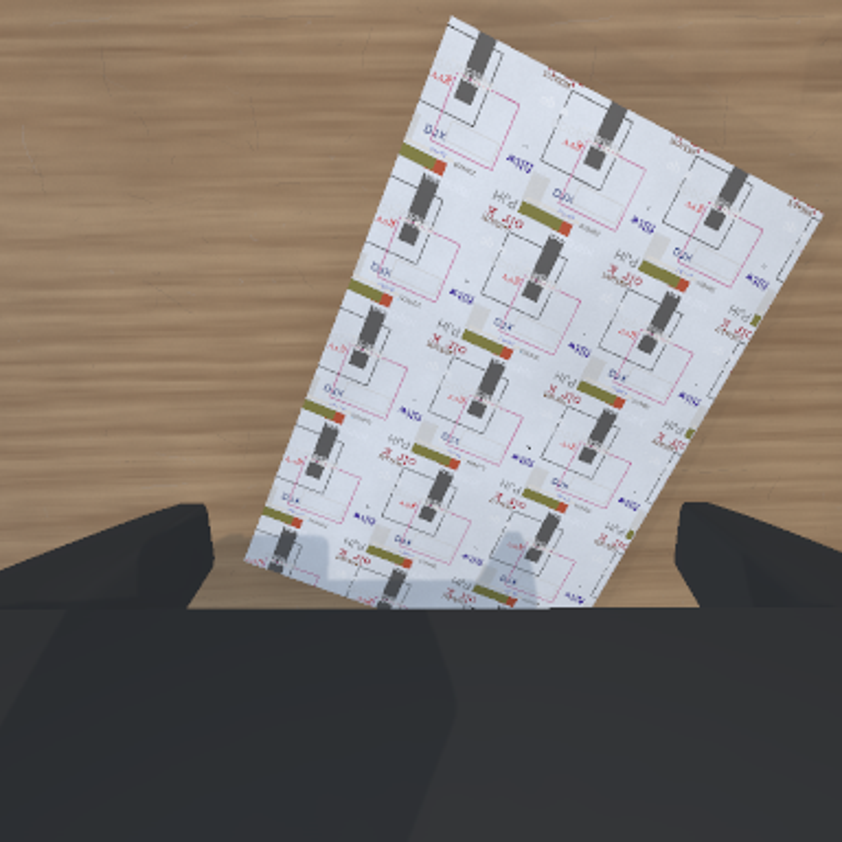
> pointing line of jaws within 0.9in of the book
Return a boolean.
false
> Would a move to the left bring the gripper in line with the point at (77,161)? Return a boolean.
true
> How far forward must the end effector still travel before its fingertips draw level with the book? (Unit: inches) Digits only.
4.2
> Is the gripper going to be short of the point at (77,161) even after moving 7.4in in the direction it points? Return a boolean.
false
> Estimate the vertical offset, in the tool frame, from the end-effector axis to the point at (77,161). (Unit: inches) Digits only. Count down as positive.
-3.6
